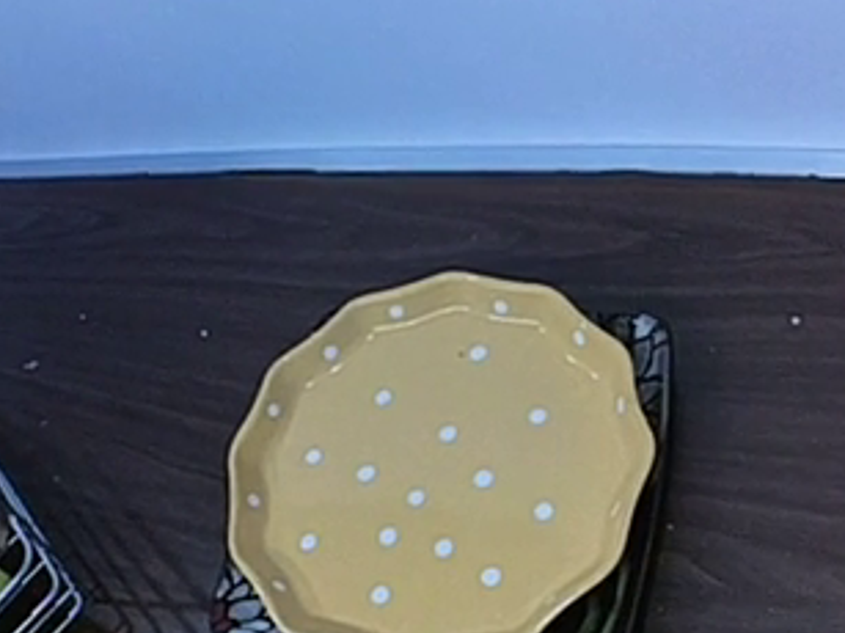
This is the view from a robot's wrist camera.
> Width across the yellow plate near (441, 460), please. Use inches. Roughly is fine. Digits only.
8
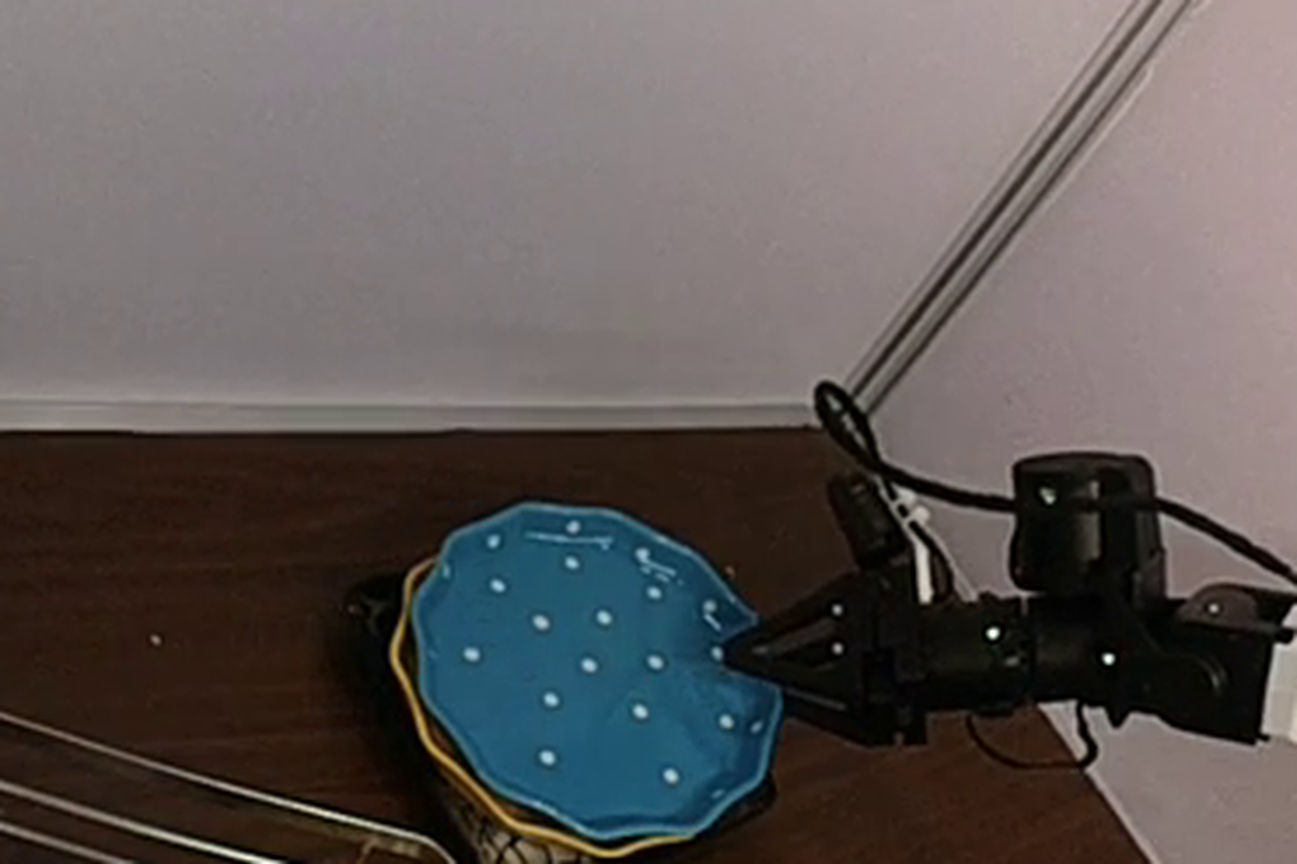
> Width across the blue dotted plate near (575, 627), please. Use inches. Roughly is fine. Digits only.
8
